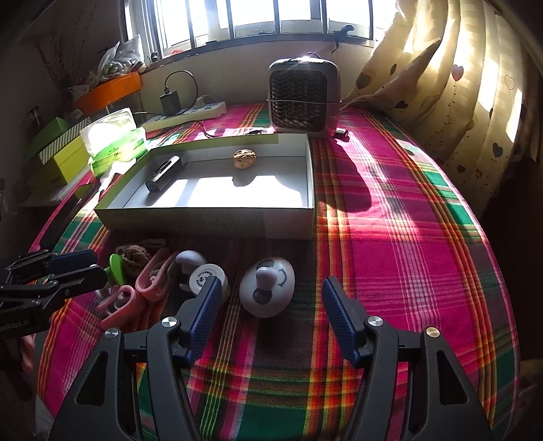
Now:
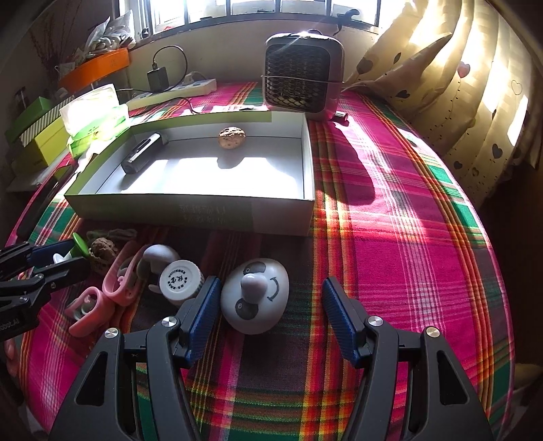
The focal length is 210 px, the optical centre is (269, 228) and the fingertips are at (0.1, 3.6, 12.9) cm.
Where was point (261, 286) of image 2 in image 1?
[273, 276]
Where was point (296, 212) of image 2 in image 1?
[300, 220]
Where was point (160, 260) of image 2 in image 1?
[190, 263]
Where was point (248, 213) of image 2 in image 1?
[261, 222]
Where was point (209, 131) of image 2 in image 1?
[224, 153]
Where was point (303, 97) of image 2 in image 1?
[306, 118]
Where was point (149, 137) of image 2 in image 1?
[169, 159]
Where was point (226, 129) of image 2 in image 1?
[239, 151]
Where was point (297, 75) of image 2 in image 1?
[299, 98]
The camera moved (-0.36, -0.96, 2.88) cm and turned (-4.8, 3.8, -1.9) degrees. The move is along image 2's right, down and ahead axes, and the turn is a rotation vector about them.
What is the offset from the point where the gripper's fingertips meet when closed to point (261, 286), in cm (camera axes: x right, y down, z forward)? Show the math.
In image 1: (273, 276)
Lens distortion: small
Without the rotation = (273, 276) rotated by (4.8, -3.8, 1.9) degrees = (258, 258)
Disparity in y = 258 - 286 = -28 px
Pixels from centre = 258 - 228 = 30 px
Depth = (focal length × move down - pixels from centre × move ahead) / disparity = (210 × (-0.96) - 30 × 2.88) / (-28) = (-201.6 - 86.4) / (-28) = -288 / (-28) = 10.3 cm
Right of the camera = (x - centre x) × depth / focal length = (261 - 269) × 10.3 / 210 = -0.4 cm
Down from the camera = (y - centre y) × depth / focal length = (286 - 228) × 10.3 / 210 = 2.8 cm
Offset = (right, down, depth) - fingertips = (-0.4, 2.8, 10.3) - (0.1, 3.6, 12.9) = (-0.5, -0.8, -2.6) cm
Between the fingers? maybe
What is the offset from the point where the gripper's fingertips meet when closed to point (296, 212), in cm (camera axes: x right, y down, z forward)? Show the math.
In image 1: (300, 220)
Lens distortion: small
Without the rotation = (300, 220) rotated by (4.8, -3.8, 1.9) degrees = (287, 203)
Disparity in x = 287 - 296 = -9 px, too small to triangulate
Depth ≈ 12.6 cm
Right of the camera = (x - centre x) × depth / focal length = (296 - 269) × 12.6 / 210 = 1.6 cm
Down from the camera = (y - centre y) × depth / focal length = (212 - 228) × 12.6 / 210 = -1.0 cm
Offset = (right, down, depth) - fingertips = (1.6, -1.0, 12.6) - (0.1, 3.6, 12.9) = (1.5, -4.6, -0.3) cm
Between the fingers? no
